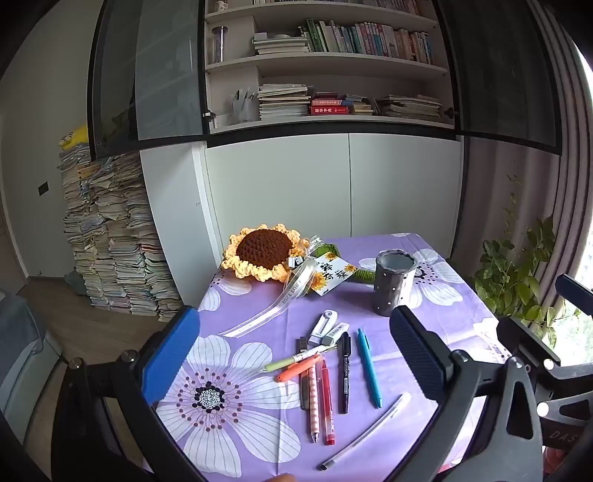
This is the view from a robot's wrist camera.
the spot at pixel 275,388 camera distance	261 millimeters
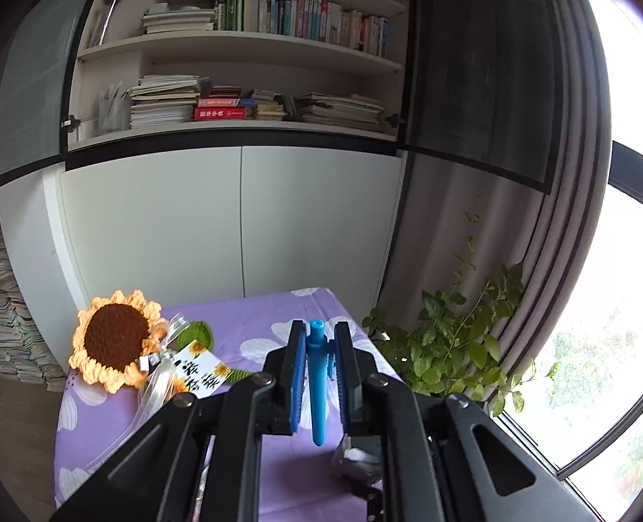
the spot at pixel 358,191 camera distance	786 millimeters
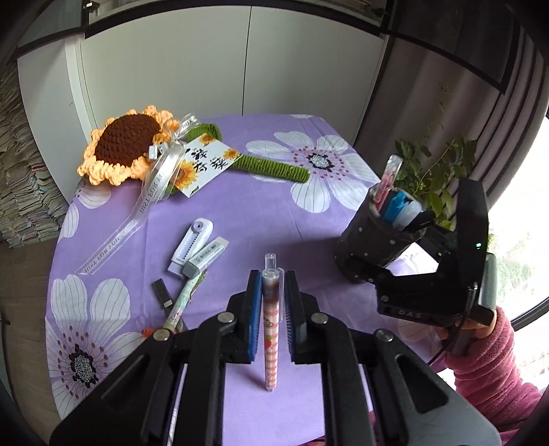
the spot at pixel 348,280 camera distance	233 millimeters
